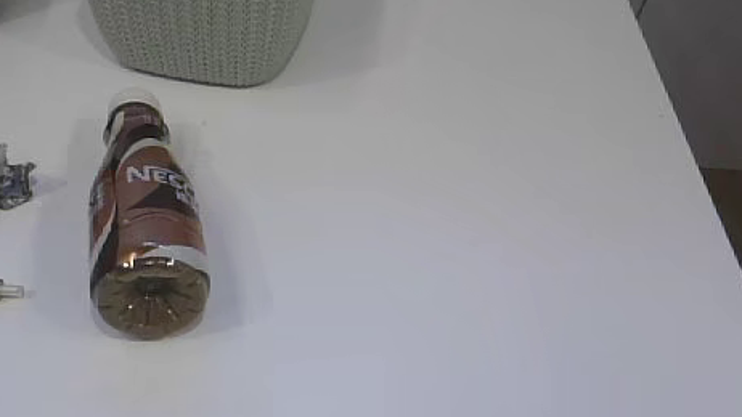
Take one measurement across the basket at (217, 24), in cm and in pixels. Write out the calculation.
True span ≈ 13.5 cm
Edge pixels: (98, 25), (304, 25)
Apparent span = 304 - 98 = 206 px
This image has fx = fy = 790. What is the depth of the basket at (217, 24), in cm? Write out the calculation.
Distance from the camera = focal length * true span / apparent span = 790 * 13.5 / 206 = 51.8 cm
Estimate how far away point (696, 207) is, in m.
0.490
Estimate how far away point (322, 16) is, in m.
0.604
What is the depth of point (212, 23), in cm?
49.2
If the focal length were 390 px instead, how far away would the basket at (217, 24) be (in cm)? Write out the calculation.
Distance from the camera = focal length * true span / apparent span = 390 * 13.5 / 206 = 25.6 cm
